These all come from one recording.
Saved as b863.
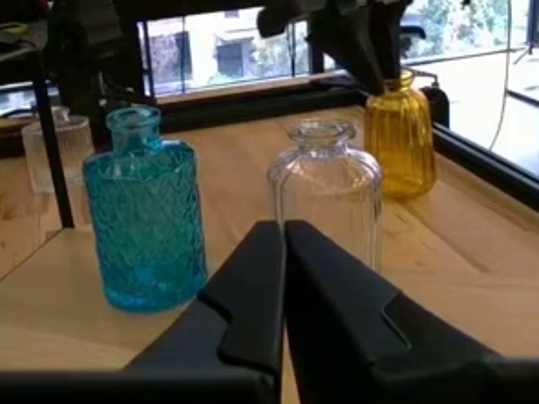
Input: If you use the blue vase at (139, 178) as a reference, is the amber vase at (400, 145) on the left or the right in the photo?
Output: right
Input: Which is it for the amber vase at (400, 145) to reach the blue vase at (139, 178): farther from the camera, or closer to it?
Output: closer
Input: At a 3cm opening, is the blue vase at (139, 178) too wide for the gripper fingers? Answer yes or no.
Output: yes
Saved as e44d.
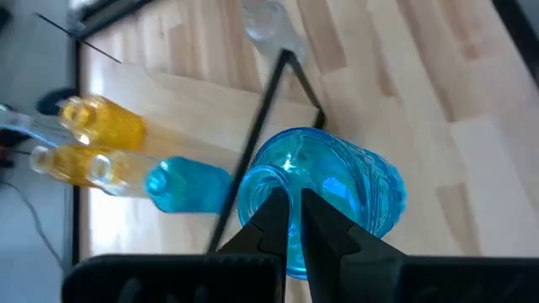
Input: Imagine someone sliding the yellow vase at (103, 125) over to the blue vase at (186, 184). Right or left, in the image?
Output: right
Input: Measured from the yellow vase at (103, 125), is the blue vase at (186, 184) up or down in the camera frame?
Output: down
